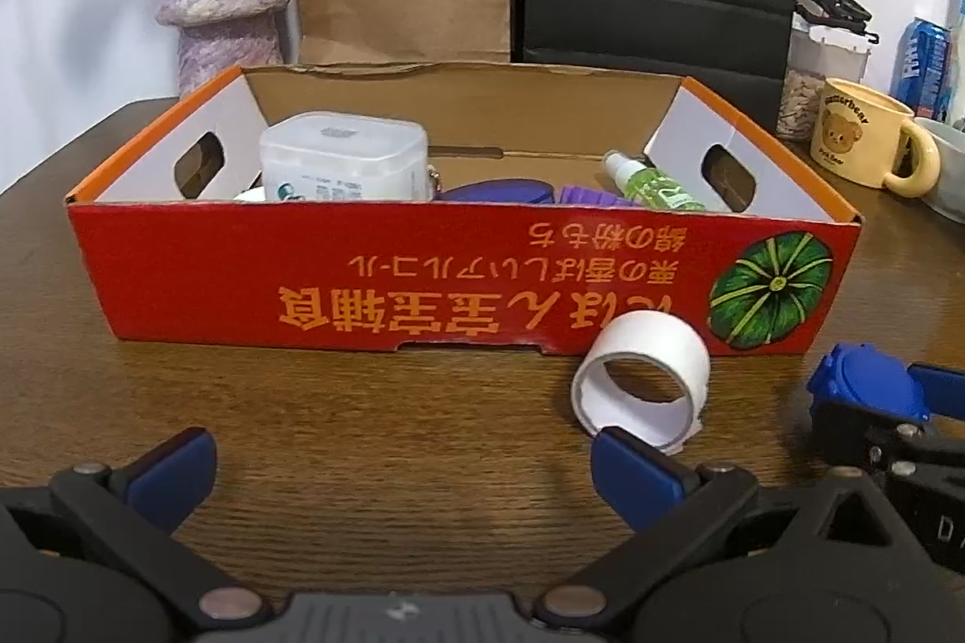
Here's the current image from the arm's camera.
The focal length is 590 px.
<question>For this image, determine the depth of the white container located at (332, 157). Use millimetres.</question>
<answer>about 208mm</answer>
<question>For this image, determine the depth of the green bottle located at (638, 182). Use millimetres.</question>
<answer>about 322mm</answer>
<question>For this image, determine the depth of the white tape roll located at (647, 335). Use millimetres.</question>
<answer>about 180mm</answer>
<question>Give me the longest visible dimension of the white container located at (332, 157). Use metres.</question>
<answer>about 0.065m</answer>
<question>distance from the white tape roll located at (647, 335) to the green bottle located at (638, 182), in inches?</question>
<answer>about 6.8in</answer>
